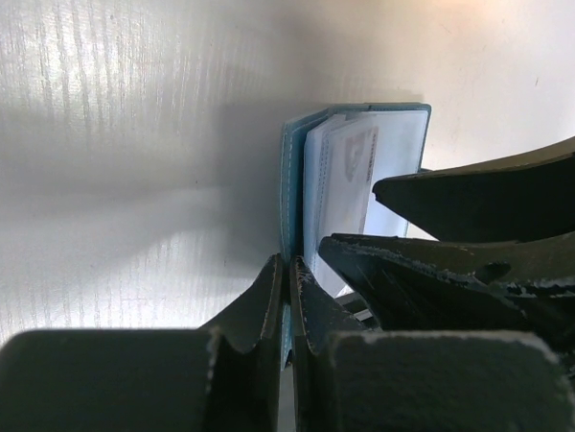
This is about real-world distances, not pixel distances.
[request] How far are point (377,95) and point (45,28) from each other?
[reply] 6.0 inches
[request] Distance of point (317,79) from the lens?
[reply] 6.9 inches
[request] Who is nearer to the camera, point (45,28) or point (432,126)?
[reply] point (45,28)
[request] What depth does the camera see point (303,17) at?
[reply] 6.2 inches
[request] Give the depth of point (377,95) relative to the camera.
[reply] 8.0 inches
